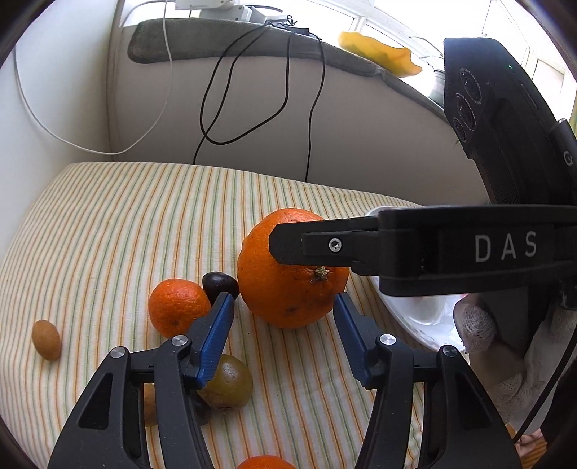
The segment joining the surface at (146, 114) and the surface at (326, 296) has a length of 0.394 m.
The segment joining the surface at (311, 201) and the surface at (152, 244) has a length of 0.176 m.
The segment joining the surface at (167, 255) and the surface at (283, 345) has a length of 0.111 m.
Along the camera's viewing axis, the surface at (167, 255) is 0.158 m out.
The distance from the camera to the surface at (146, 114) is 0.282 m.
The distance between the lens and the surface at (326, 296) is 0.118 m.
